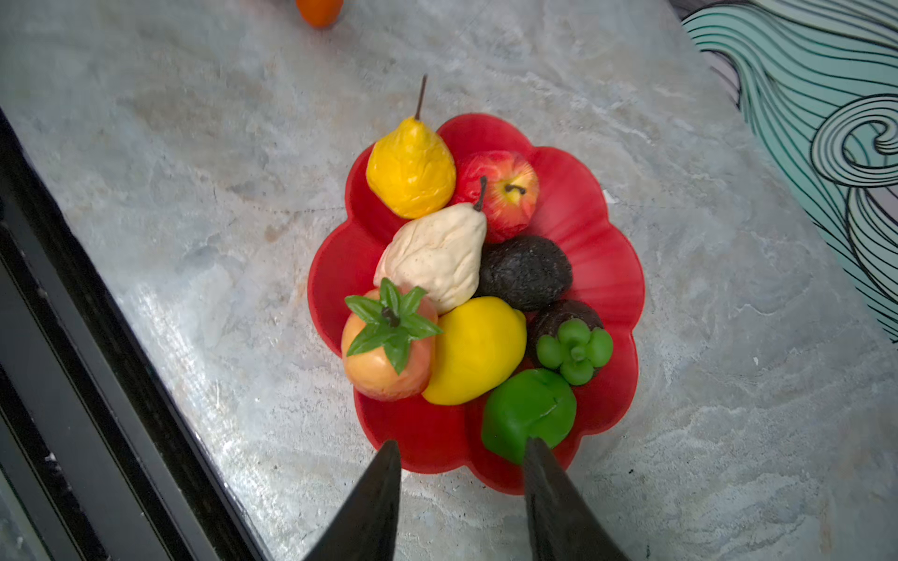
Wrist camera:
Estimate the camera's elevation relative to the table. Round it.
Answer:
approx. 25 cm
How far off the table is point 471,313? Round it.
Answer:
approx. 6 cm
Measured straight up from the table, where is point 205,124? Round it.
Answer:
approx. 0 cm
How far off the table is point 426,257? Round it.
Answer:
approx. 7 cm
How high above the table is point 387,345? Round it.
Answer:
approx. 10 cm
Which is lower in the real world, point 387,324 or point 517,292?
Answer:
point 517,292
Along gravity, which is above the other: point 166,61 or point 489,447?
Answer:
point 489,447
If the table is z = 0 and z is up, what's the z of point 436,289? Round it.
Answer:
approx. 6 cm
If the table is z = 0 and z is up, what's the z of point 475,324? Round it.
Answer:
approx. 6 cm
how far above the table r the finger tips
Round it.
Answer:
approx. 15 cm
